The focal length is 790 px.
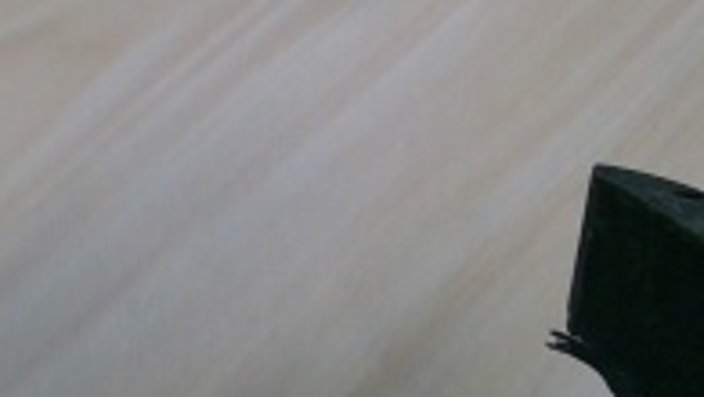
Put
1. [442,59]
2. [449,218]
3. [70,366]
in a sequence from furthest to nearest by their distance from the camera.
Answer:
[442,59]
[449,218]
[70,366]

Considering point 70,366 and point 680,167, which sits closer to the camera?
point 70,366

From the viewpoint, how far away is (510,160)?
0.599 feet

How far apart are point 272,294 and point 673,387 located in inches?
3.28

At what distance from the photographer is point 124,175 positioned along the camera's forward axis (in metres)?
0.17

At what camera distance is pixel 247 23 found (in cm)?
19.2

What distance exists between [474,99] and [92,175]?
90mm

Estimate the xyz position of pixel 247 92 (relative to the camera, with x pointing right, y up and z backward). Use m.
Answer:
(-0.025, 0.025, -0.181)

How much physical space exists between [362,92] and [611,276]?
0.322ft

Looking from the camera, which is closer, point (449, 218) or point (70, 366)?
point (70, 366)

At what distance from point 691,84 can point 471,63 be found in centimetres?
5.2

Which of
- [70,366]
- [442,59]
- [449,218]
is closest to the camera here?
[70,366]

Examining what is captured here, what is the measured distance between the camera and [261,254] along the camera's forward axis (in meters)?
0.16

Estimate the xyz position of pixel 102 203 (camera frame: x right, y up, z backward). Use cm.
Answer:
(-5.3, -0.1, -16.1)

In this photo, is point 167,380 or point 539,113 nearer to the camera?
point 167,380

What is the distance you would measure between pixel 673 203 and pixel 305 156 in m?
0.10

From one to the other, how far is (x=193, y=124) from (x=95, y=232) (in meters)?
0.03

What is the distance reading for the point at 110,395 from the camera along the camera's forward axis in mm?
143

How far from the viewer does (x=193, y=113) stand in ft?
0.58

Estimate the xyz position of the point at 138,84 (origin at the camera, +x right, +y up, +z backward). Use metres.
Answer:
(-0.050, 0.027, -0.178)

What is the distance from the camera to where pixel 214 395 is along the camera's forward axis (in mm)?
146

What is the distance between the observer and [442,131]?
184 mm

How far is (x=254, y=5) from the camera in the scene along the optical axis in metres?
0.19
